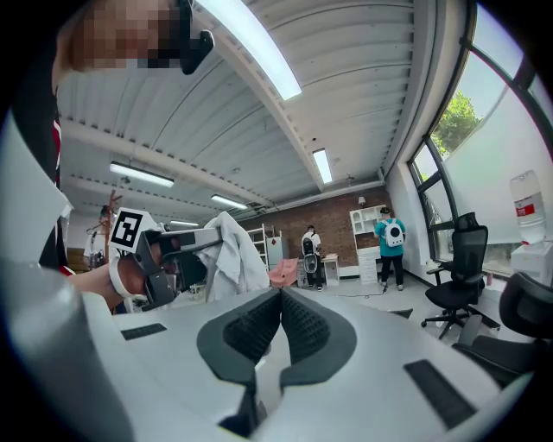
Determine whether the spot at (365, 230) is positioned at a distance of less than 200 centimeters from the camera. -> No.
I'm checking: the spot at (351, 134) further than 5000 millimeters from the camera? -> No.
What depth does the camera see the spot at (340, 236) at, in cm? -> Somewhere near 437.0 centimeters.
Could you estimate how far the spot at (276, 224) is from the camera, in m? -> Somewhere near 5.642 meters.
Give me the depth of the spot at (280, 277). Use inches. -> Around 152.0 inches.
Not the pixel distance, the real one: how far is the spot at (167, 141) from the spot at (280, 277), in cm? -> Approximately 434.1 centimeters.
